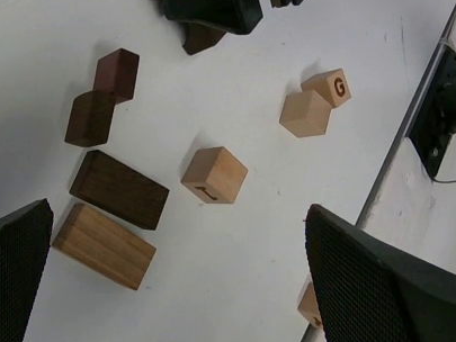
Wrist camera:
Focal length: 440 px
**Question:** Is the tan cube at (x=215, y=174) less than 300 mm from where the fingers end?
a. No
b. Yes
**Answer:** b. Yes

